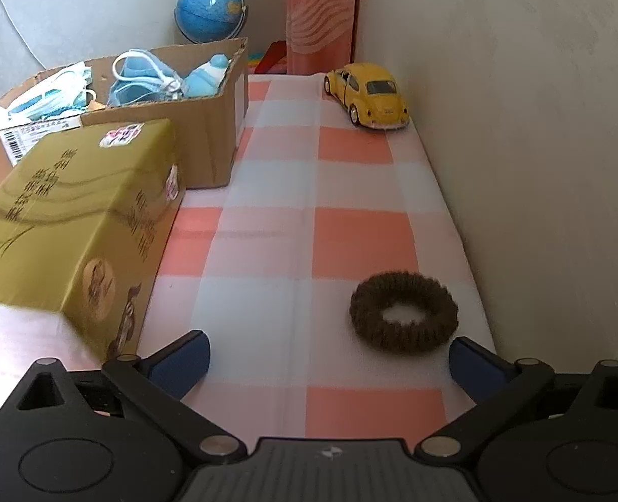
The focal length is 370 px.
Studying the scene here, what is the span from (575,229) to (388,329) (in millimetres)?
83

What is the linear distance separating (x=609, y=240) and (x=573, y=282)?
0.023 metres

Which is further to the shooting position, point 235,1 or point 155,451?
point 235,1

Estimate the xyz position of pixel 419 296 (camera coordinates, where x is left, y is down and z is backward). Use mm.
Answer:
(-49, 20, -162)

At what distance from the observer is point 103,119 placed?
0.190 metres

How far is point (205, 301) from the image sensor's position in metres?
0.173

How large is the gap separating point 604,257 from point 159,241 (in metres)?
0.195

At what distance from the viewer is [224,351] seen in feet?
0.506

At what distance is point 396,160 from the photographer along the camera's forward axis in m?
0.265

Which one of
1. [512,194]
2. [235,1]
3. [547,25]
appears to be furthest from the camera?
[235,1]

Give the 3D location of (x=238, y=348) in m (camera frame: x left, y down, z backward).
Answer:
(0.030, 0.042, -0.155)

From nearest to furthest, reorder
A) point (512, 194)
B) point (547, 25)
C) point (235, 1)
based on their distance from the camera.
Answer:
point (547, 25)
point (512, 194)
point (235, 1)

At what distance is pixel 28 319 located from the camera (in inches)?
3.93

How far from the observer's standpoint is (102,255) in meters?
0.126

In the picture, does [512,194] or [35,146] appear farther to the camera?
[35,146]

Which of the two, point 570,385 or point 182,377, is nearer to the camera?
point 570,385

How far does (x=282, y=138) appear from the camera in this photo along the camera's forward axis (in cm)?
28.6

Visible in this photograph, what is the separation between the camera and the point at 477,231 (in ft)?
0.625

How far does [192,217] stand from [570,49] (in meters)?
0.211

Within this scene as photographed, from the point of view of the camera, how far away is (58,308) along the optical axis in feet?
0.324

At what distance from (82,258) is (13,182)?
0.089 meters

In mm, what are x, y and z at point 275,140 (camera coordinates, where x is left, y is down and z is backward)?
(27, -85, -283)

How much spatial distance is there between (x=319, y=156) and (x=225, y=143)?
7.5cm
